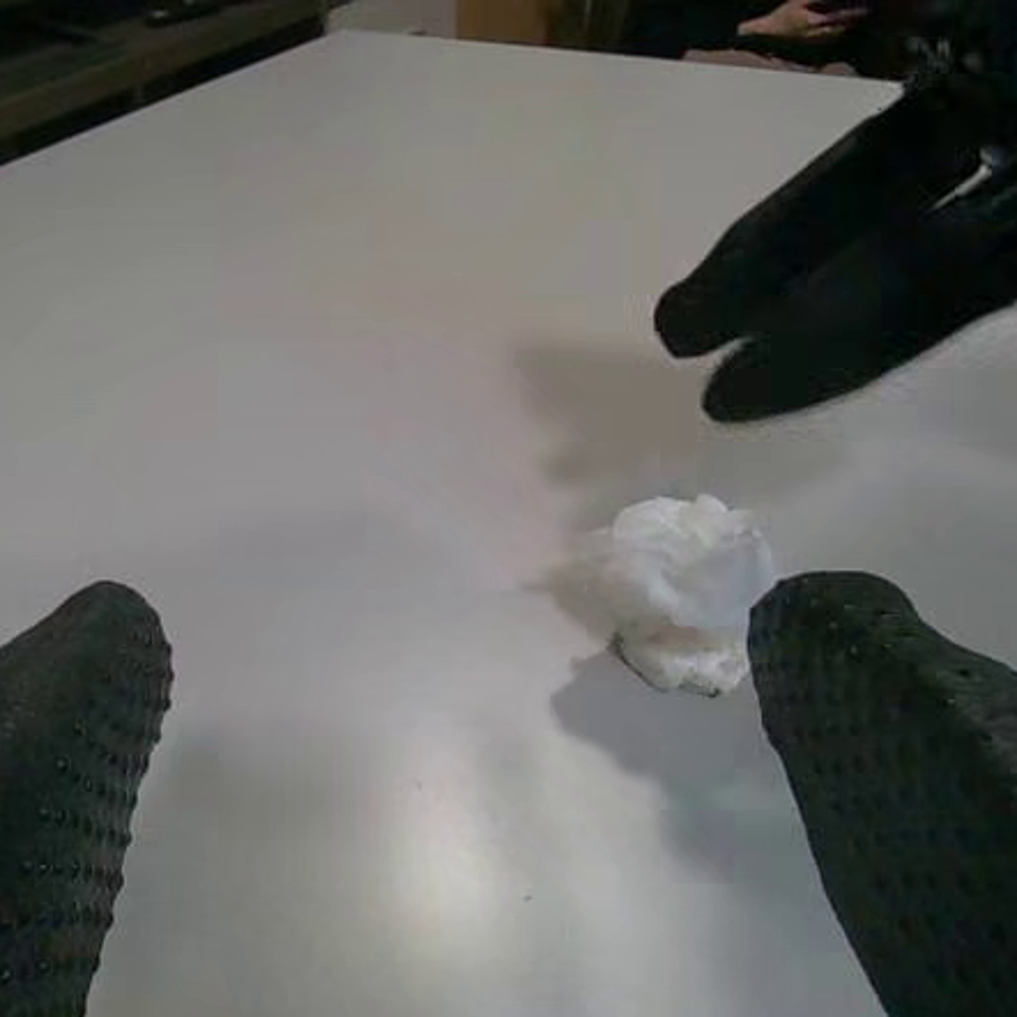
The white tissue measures 4.7 centimetres across.
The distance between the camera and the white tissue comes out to 24.1 centimetres.
